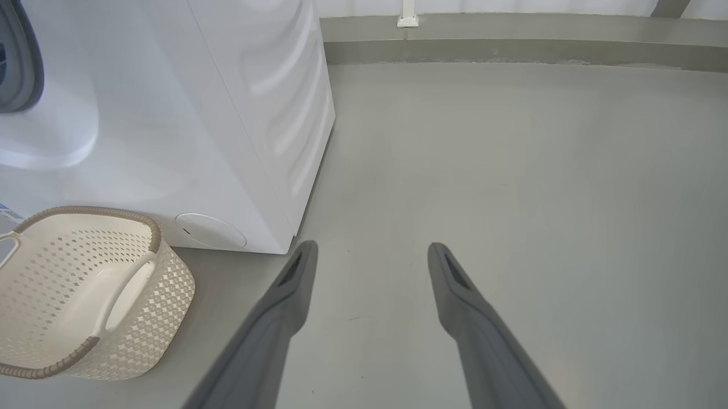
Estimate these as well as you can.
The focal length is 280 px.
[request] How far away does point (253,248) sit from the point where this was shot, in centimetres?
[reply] about 45.2 centimetres
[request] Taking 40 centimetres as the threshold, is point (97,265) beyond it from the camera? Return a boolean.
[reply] true
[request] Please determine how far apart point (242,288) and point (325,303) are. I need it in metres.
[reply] about 0.140 metres
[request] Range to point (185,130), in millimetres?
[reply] about 268 millimetres
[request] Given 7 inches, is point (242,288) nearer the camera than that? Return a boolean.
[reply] false
